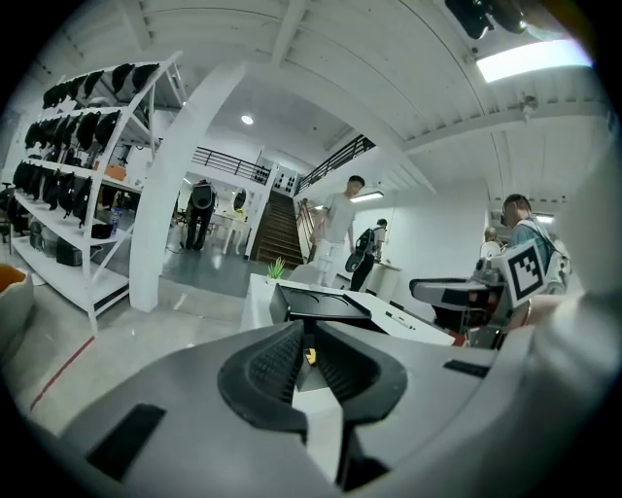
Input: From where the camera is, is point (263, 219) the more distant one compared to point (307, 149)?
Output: No
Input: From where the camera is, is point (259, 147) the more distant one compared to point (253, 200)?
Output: Yes
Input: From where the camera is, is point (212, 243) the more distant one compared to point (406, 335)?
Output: Yes
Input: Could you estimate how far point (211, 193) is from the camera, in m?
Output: 2.09
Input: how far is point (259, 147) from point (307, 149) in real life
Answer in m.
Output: 2.54
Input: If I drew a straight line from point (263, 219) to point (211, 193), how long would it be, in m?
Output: 1.23
